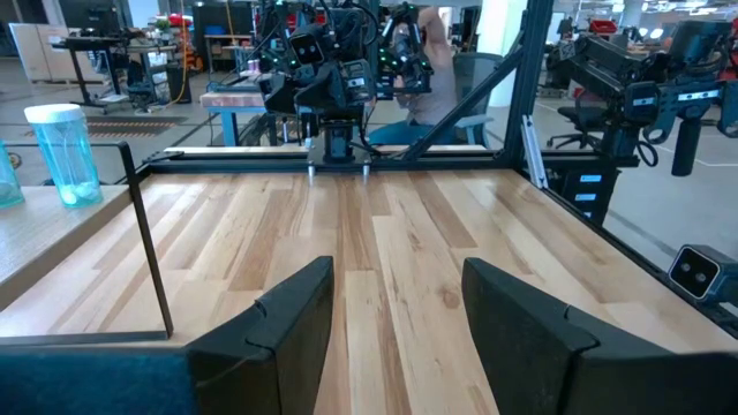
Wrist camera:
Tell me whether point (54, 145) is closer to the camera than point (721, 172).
Yes
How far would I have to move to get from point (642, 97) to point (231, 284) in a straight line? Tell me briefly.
788 millimetres or so.
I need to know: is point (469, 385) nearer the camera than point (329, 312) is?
No
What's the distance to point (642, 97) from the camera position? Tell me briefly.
Roughly 701 millimetres from the viewpoint.
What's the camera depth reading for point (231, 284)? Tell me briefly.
The depth is 410 millimetres.
